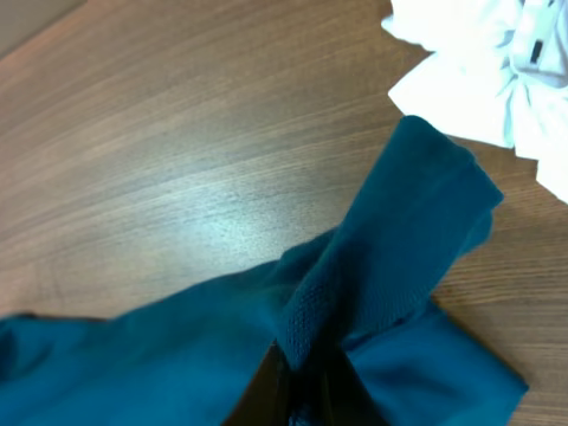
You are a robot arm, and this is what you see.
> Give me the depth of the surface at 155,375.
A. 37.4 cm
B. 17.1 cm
A
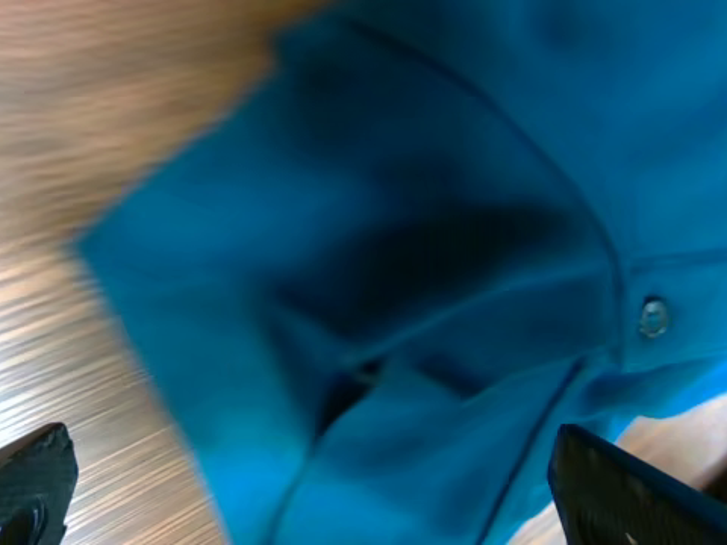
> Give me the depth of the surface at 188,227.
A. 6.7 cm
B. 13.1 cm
B
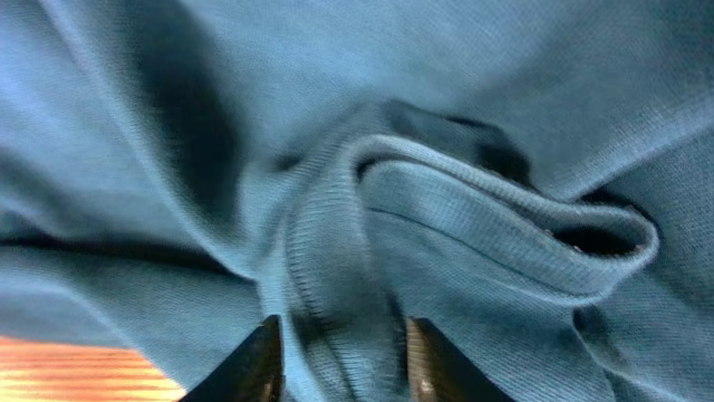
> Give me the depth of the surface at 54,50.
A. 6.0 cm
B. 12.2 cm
B
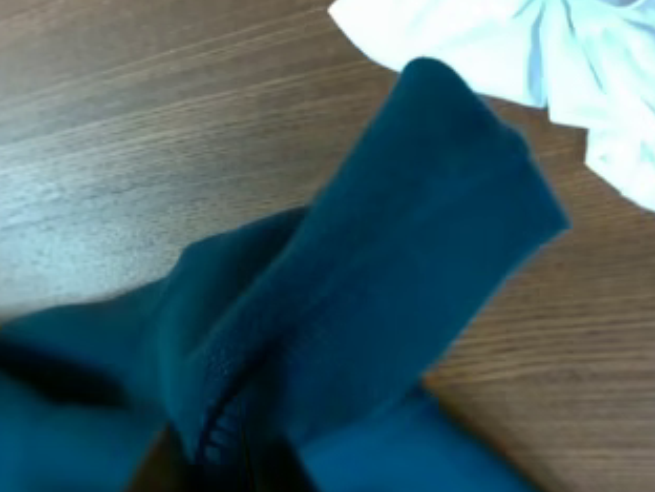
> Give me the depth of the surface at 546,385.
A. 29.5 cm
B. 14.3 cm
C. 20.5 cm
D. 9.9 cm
A
